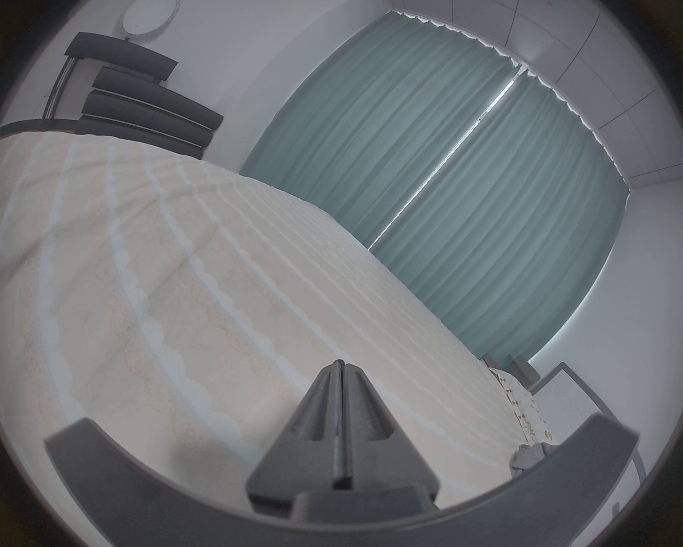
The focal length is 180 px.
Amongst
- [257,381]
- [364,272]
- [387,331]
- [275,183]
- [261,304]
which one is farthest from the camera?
[275,183]

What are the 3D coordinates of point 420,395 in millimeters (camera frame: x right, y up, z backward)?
(132, -203, -258)

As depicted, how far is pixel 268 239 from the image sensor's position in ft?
1.06

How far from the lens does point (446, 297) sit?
1263mm

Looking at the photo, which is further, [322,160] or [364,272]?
[322,160]

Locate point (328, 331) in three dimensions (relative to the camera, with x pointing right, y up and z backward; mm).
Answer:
(-17, -78, -243)

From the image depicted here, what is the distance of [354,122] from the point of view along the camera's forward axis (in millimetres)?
1292

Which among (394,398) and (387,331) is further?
(387,331)

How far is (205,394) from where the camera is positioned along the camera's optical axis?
92 mm

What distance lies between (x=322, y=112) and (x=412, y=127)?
83.2 centimetres

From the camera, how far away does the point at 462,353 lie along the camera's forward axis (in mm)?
742

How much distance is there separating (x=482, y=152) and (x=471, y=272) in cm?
91.8

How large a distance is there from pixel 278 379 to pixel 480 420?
0.52 meters

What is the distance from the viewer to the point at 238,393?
10.9 cm

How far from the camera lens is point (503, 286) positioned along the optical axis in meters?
1.10

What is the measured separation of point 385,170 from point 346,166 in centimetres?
32.3

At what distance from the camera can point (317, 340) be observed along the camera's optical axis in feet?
0.70

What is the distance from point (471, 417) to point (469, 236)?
47.73 inches

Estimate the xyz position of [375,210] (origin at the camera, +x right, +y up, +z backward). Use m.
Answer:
(0.267, 0.481, -1.355)

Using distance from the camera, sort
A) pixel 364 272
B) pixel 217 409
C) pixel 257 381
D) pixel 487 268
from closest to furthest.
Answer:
pixel 217 409, pixel 257 381, pixel 364 272, pixel 487 268

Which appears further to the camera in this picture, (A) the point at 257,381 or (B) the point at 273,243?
(B) the point at 273,243

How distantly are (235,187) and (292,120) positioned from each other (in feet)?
5.60

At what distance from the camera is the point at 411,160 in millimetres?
1206
